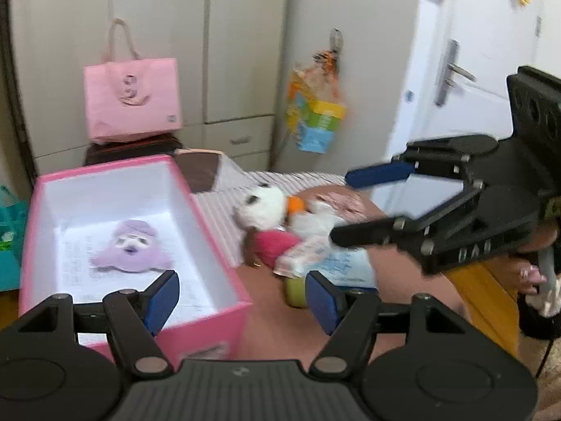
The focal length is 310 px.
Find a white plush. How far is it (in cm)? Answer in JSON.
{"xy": [264, 208], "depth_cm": 45.2}
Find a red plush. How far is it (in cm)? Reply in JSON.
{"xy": [271, 243], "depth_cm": 42.3}
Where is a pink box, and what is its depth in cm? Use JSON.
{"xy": [77, 208], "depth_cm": 42.6}
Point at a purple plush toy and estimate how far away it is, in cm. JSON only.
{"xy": [134, 249], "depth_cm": 38.4}
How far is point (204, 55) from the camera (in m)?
1.05
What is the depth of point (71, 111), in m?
0.93
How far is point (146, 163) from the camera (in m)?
0.44
